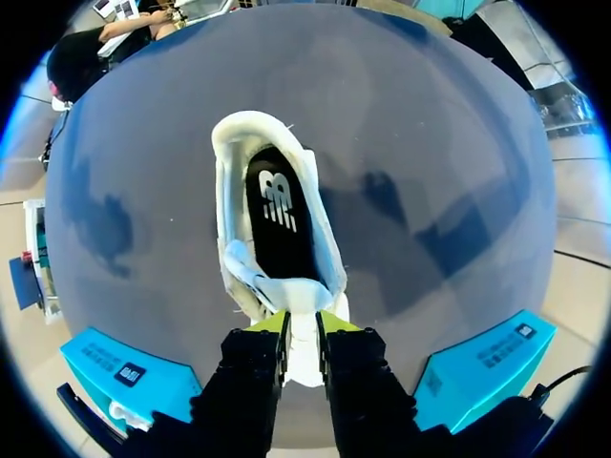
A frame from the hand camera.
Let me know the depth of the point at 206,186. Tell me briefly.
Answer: Roughly 21.8cm.
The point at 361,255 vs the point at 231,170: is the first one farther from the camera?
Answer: yes
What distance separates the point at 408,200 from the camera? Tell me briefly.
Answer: Approximately 22.1cm.
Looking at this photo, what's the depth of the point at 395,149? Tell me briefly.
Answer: Estimated at 21.4cm.
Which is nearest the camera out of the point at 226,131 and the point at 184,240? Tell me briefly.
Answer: Looks like the point at 226,131.
